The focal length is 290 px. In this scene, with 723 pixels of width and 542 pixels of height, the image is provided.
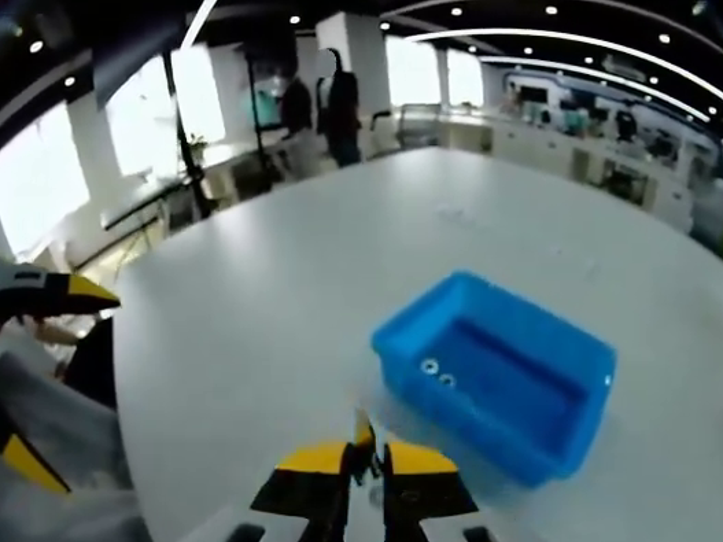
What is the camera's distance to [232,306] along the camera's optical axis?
34.1 centimetres

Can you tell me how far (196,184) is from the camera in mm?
789

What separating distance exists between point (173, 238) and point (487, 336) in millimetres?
694

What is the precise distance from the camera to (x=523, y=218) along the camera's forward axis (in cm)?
48.0

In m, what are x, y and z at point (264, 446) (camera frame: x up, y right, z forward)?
(-0.135, -0.077, 0.187)

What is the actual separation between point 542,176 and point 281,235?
768mm

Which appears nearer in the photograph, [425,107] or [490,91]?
[425,107]

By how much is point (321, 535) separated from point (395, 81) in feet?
16.052

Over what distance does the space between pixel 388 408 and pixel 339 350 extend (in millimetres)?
78

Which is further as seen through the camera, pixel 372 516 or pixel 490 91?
pixel 490 91

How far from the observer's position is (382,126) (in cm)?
294.0

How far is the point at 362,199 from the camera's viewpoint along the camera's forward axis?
607mm

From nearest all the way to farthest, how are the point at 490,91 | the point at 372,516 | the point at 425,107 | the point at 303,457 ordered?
the point at 303,457, the point at 372,516, the point at 425,107, the point at 490,91

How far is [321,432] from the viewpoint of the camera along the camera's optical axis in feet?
0.644

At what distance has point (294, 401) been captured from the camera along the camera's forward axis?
22.2 cm

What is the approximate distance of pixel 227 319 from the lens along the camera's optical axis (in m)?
0.322

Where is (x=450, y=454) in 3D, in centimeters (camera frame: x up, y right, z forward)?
(-13.0, 6.4, 17.0)

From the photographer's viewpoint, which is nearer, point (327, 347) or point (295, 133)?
point (327, 347)

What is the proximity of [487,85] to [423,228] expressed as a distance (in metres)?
6.107

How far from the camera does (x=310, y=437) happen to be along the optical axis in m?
0.194

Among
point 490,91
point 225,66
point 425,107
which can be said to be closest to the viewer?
point 425,107

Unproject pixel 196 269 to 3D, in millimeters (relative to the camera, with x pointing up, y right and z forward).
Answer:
(8, -281, 440)

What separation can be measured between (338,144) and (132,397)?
2374 mm
